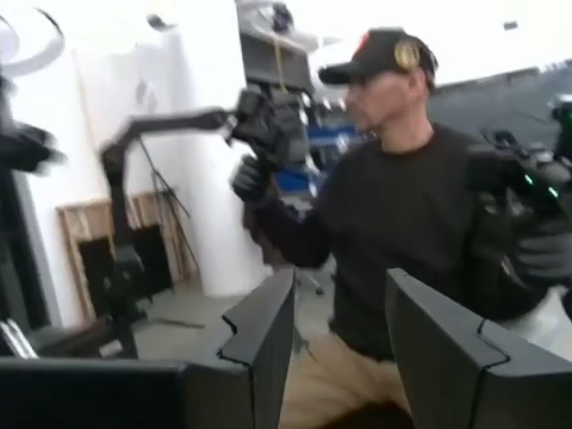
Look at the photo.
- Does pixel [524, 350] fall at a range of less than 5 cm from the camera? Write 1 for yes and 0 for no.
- 0
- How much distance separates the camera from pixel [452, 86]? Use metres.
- 4.466 m
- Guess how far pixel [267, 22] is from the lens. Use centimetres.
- 428.1 cm
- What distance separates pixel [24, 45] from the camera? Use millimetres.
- 2929 mm
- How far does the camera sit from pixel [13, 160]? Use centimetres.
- 49.0 cm
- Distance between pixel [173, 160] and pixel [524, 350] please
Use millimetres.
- 3820 mm
